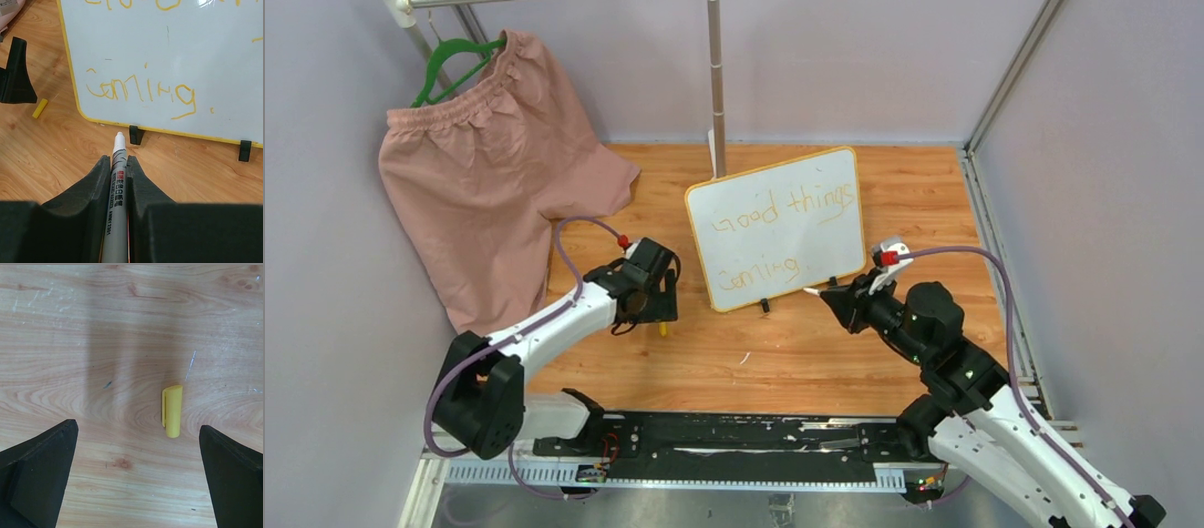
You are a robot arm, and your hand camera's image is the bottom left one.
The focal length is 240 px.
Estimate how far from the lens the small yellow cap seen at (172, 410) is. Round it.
0.18m

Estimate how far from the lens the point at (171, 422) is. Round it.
0.18m

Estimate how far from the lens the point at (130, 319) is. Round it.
0.16m

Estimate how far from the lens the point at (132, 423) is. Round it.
0.19m

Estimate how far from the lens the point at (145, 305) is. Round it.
0.16m

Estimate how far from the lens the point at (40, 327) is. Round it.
0.17m

